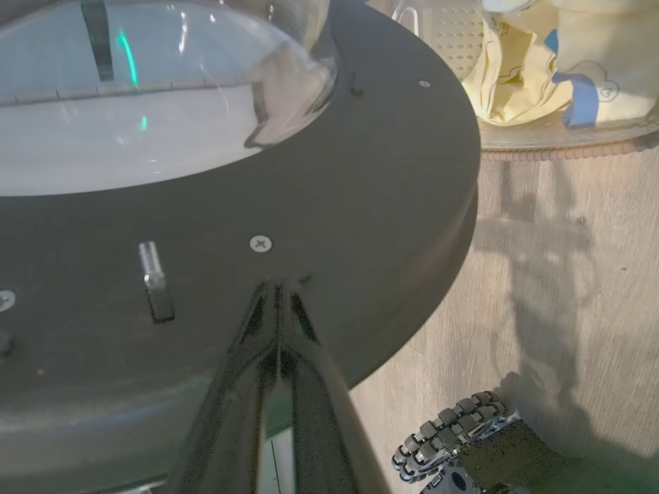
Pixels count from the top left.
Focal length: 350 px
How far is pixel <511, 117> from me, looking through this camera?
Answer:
The camera is 16.5 in from pixel <511, 117>.
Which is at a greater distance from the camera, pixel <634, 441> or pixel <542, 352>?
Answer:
Pixel <542, 352> is further away.
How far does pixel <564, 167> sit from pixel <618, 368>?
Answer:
I'd say 9.3 in.
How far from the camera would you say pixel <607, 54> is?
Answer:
Its depth is about 11.1 in.
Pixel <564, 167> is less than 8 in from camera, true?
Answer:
No.
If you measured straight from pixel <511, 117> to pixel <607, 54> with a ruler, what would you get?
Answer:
About 5.5 in, straight-line.
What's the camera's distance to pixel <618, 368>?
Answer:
16.6 in.
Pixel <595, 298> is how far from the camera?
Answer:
About 16.9 in from the camera.
